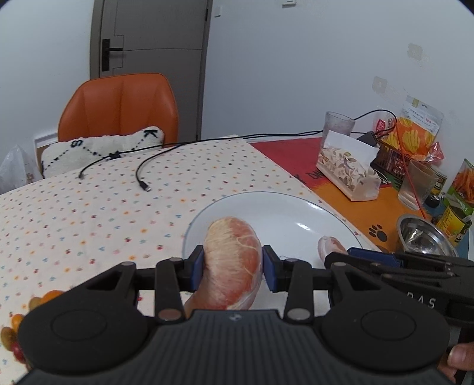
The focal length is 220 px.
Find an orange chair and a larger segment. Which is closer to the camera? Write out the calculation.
Orange chair: pixel (118, 110), depth ≈ 69.2 cm
Larger segment: pixel (234, 264), depth ≈ 12.5 cm
Depths: 12.5 < 69.2
Answer: larger segment
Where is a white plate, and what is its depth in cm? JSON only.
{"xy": [296, 213], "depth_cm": 29.1}
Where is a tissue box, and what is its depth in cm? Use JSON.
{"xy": [347, 169], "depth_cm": 38.9}
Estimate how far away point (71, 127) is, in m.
0.598
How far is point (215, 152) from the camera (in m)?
0.474
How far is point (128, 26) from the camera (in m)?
1.005
